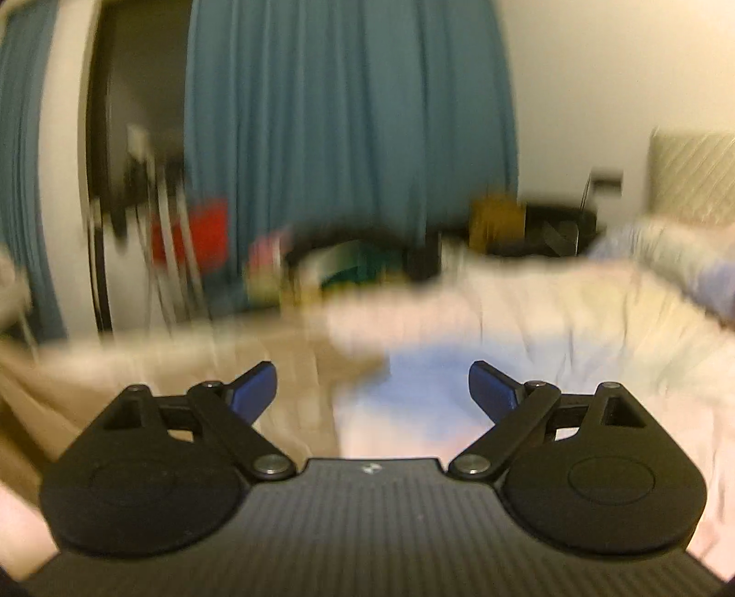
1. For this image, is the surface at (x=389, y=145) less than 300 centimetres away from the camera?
Yes.
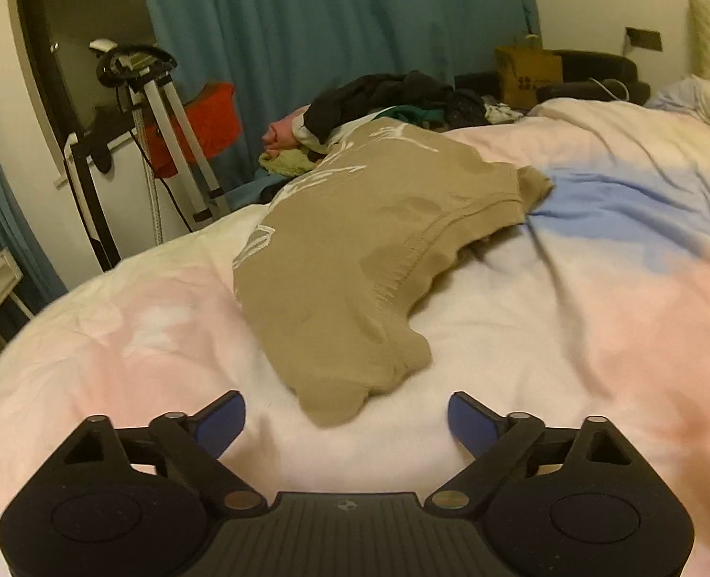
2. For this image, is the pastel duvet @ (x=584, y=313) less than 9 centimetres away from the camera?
No.
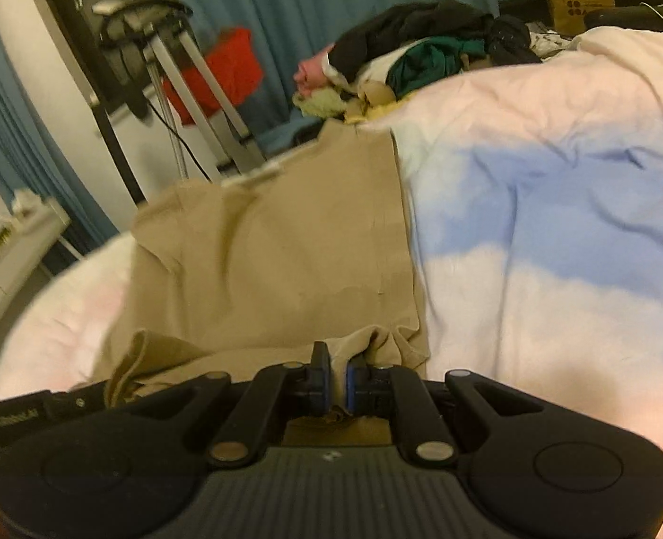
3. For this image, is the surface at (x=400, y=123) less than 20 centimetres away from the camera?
No.
